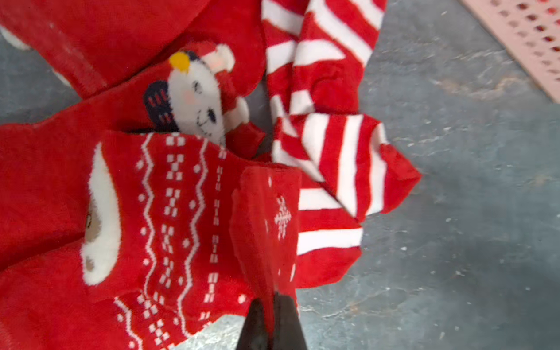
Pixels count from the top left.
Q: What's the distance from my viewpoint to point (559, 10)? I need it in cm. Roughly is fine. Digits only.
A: 25
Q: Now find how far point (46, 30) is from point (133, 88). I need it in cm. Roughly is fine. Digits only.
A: 5
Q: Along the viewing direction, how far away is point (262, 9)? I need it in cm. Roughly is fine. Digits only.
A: 20
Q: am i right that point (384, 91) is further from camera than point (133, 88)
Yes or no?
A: Yes
